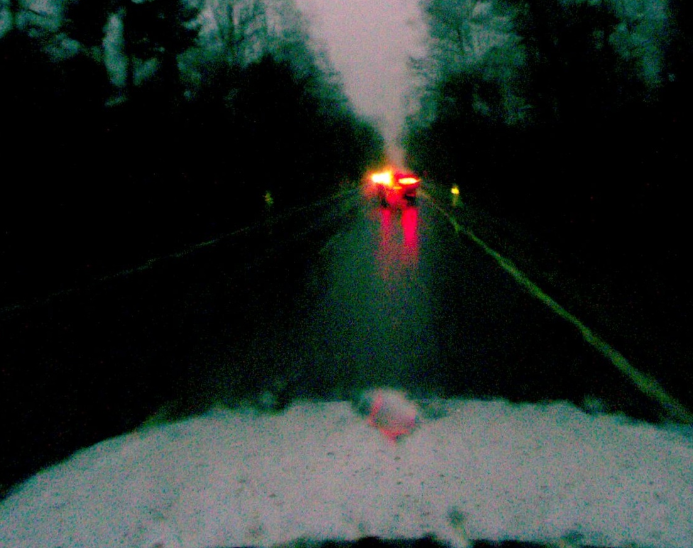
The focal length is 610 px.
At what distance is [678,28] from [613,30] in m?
4.29

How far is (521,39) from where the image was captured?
3291 centimetres

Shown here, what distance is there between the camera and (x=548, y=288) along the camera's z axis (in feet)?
26.2

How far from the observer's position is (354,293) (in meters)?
7.90

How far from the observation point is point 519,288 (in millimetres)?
8172

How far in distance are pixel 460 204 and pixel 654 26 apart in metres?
10.9

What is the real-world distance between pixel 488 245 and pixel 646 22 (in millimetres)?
11171

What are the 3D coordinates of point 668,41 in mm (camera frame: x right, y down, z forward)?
(10586, -7427, 18441)

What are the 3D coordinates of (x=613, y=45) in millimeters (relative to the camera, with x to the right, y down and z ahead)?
(10316, -8593, 21884)

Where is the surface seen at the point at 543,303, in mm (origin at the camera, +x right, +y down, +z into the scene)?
(2378, 363, 7374)

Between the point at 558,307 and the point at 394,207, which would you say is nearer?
the point at 558,307

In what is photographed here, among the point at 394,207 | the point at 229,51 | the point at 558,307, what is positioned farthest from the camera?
the point at 229,51

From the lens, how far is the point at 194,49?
1242 inches

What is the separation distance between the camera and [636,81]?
70.1 feet

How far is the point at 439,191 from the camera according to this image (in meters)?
26.7

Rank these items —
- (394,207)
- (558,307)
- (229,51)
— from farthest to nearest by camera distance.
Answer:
(229,51) → (394,207) → (558,307)

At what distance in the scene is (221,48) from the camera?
4164 centimetres

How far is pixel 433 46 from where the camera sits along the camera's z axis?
33.3 metres

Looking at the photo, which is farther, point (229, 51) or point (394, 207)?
point (229, 51)

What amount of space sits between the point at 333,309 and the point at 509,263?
3989 millimetres

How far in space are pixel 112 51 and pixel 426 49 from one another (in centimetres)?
1731

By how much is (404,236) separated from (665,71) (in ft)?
46.3
